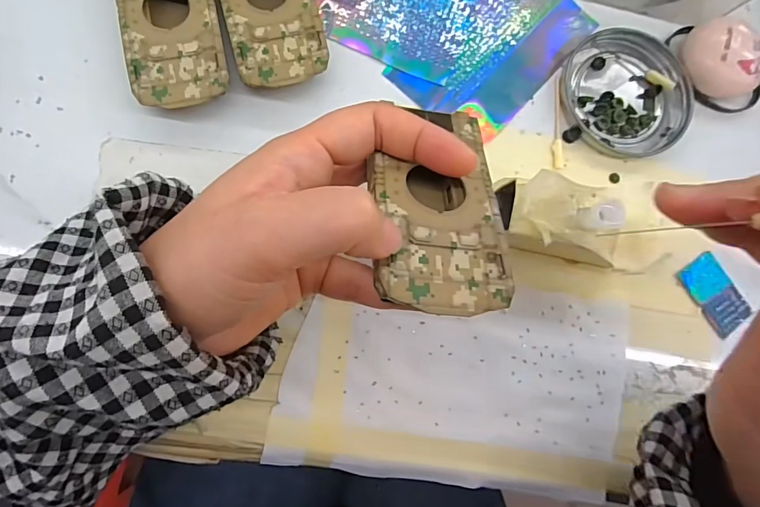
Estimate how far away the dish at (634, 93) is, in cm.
27.1
